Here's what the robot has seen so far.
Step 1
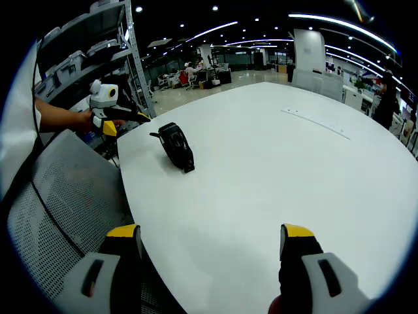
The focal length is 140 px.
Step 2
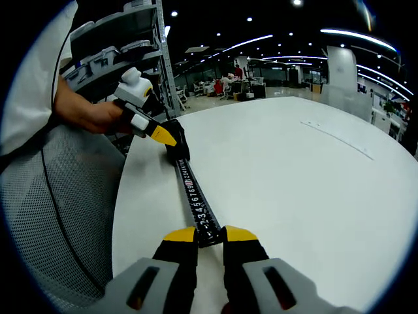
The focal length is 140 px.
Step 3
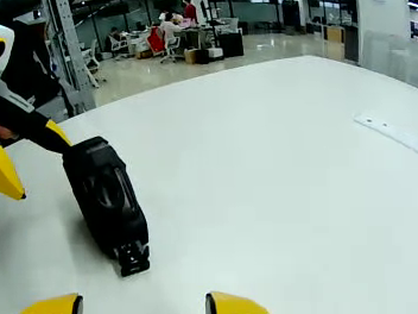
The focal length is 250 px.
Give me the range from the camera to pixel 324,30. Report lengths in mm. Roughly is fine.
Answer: 5363
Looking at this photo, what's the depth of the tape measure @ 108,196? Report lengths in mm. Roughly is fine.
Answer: 172
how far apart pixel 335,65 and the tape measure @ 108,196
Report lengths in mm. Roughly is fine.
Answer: 909
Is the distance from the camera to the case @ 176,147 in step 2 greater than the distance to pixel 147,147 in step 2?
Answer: Nope.
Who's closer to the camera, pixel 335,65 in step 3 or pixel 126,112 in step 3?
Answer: pixel 126,112 in step 3
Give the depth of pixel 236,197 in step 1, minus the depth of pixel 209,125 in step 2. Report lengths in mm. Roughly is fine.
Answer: -248
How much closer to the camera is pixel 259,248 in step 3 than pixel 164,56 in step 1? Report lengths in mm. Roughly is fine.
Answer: 4429
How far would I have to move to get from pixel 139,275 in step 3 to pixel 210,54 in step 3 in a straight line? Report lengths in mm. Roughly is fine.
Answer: 4815
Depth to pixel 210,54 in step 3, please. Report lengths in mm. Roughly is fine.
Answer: 4532
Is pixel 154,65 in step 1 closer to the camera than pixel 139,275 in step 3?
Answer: Nope.
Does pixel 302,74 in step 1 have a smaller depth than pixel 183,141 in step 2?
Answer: Nope.
